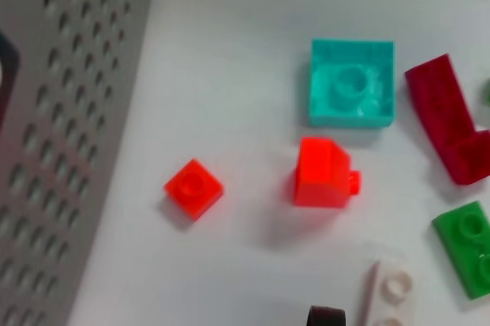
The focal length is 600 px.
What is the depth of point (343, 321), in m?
0.17
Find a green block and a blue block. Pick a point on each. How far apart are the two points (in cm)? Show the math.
Green block: at (480, 263), depth ≈ 20.6 cm
Blue block: at (352, 80), depth ≈ 22.6 cm
Gap across the image ≈ 7.9 cm
Depth gap = 22.6 - 20.6 = 2.0 cm
Total distance = √(gap across the image² + depth gap²) = √(7.9² + 2.0²) = 8.1 cm
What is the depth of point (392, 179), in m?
0.22
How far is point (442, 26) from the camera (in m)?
0.24
